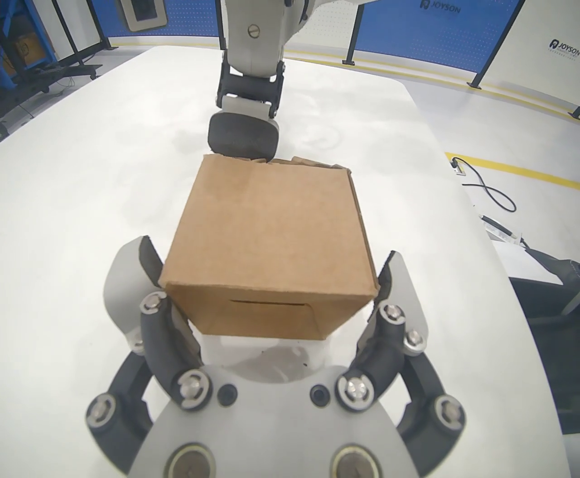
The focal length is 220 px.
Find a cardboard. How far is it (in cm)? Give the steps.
Pixel: (268, 253)
Edges: (172, 242), (369, 251)
Size in pixels = √((369 − 172)² + (251 − 242)²) = 197 px
Physical size ≈ 8.2 cm
Distance = focal length × physical size / size in pixels = 220 × 8.2 / 197 = 9.2 cm
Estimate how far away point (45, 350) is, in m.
0.123
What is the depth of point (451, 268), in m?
0.188
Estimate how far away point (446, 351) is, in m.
0.144
